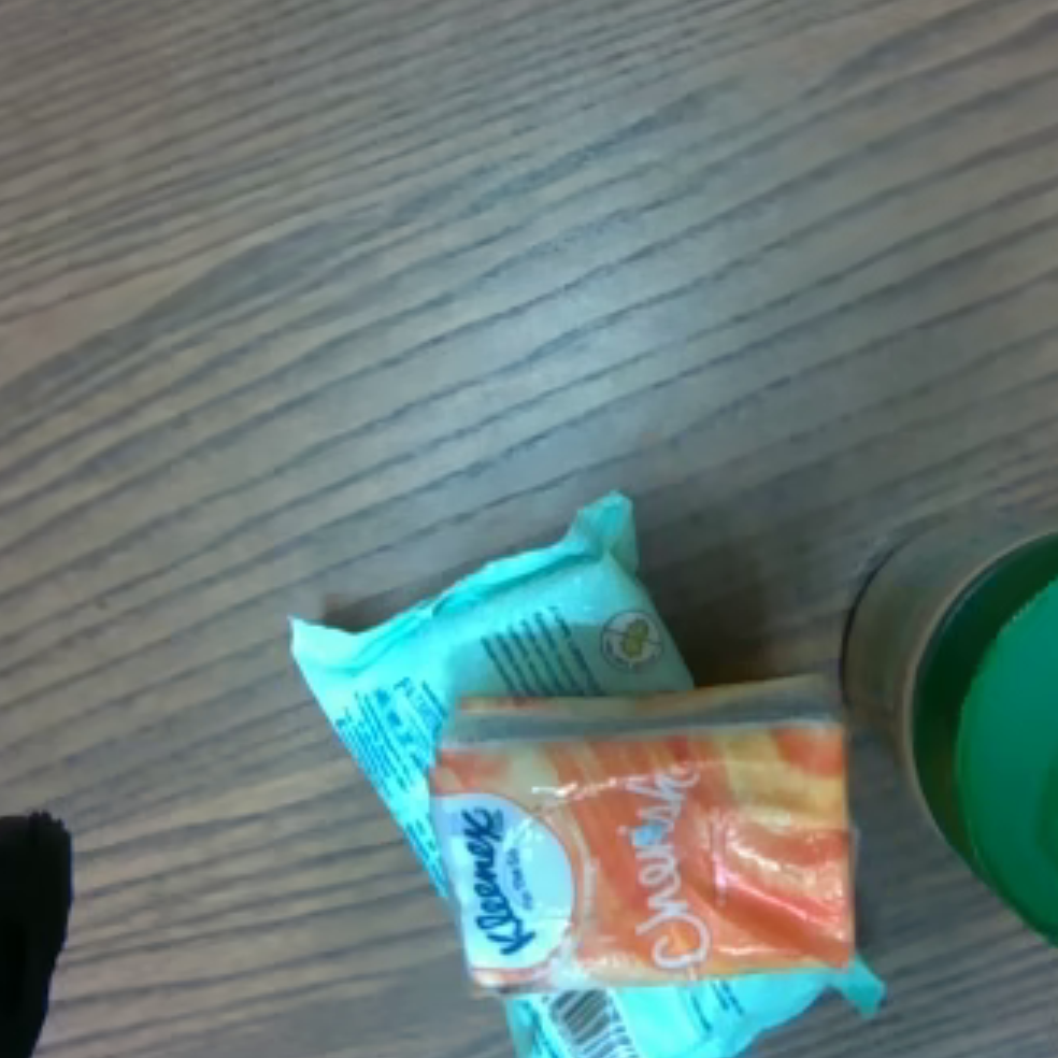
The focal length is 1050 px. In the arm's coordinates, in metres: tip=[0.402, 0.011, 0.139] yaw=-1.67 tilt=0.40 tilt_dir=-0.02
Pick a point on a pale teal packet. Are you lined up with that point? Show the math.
Pale teal packet: pixel (543, 627)
Spot straight below the gripper: (597, 654)
Error right in the image ≈ -0.011 m
Error up in the image ≈ 0.005 m
Image right, in the arm's axes = (cos(yaw), sin(yaw)) = (cos(-1.67), sin(-1.67)) = (-0.099, -0.995)
Image up, in the arm's axes = (-sin(yaw), cos(yaw)) = (0.995, -0.099)
Move = error right × image right + error up × image up = -0.011 × (-0.099, -0.995) + 0.005 × (0.995, -0.099) = (0.006, 0.010) m
Goal = tip + move = (0.402, 0.011) + (0.006, 0.010) = (0.408, 0.021) m
Length of the move = √(0.006² + 0.010²) = 0.012 m
Lined up (within 0.02 m)? 0.012 < 0.02, so yes
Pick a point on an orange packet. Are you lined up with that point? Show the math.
Orange packet: pixel (637, 814)
Spot straight below the gripper: (597, 654)
Error right in the image ≈ 0.008 m
Error up in the image ≈ -0.025 m
Image right, in the arm's axes = (cos(yaw), sin(yaw)) = (cos(-1.67), sin(-1.67)) = (-0.099, -0.995)
Image up, in the arm's axes = (-sin(yaw), cos(yaw)) = (0.995, -0.099)
Move = error right × image right + error up × image up = 0.008 × (-0.099, -0.995) + (-0.025) × (0.995, -0.099) = (-0.026, -0.005) m
Goal = tip + move = (0.402, 0.011) + (-0.026, -0.005) = (0.376, 0.006) m
Length of the move = √((-0.026)² + (-0.005)²) = 0.026 m
Lined up (within 0.02 m)? 0.026 ≥ 0.02, so no
